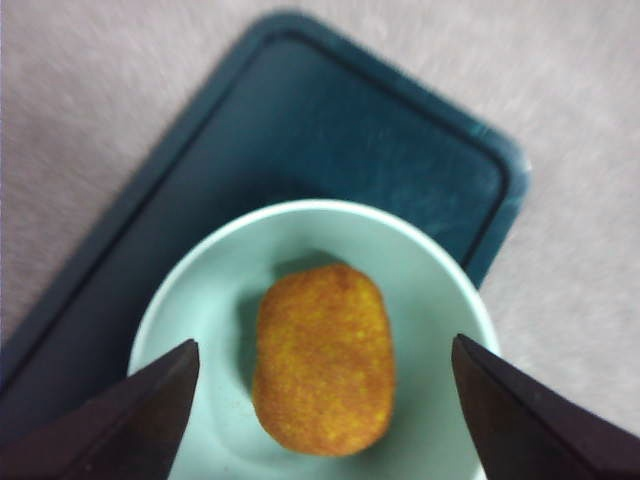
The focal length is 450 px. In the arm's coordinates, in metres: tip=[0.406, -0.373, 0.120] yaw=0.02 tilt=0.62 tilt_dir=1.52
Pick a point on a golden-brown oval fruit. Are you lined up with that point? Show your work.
Golden-brown oval fruit: pixel (323, 359)
Spot straight below the gripper: (324, 352)
Offset right in the picture ≈ -0.001 m
Offset up in the picture ≈ -0.002 m
Picture right, in the arm's axes = (cos(yaw), sin(yaw)) = (cos(0.02), sin(0.02)) = (1.000, 0.020)
Picture up, in the arm's axes = (-sin(yaw), cos(yaw)) = (-0.020, 1.000)
Move = offset right × picture right + offset up × picture up = -0.001 × (1.000, 0.020) + (-0.002) × (-0.020, 1.000) = (-0.001, -0.002) m
Goal = tip + move = (0.406, -0.373) + (-0.001, -0.002) = (0.405, -0.375) m
Length of the move = √((-0.001)² + (-0.002)²) = 0.002 m
Lined up (within 0.02 m)? 0.002 < 0.02, so yes
